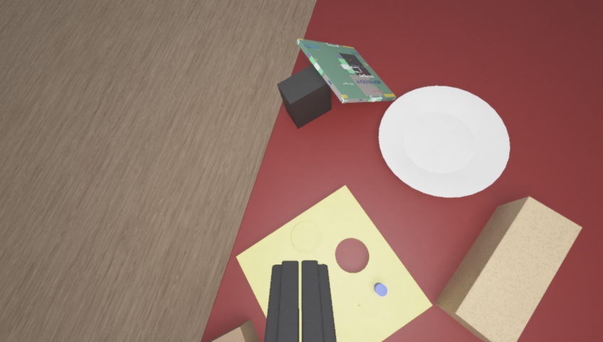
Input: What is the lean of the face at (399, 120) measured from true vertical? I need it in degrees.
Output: 70
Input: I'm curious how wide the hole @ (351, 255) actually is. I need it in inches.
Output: 2.0
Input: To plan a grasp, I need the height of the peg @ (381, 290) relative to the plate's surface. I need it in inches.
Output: 0.9
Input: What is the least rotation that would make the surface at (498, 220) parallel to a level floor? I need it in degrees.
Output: 90
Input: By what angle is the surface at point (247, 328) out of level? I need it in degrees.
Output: 90
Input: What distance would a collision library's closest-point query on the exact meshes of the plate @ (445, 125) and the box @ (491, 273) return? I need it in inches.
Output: 1.3
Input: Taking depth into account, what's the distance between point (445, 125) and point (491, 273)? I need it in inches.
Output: 9.7
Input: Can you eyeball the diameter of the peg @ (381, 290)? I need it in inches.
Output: 0.6
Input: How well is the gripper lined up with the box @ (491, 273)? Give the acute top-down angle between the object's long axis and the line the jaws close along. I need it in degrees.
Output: 50
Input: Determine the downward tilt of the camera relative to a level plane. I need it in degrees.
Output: 70
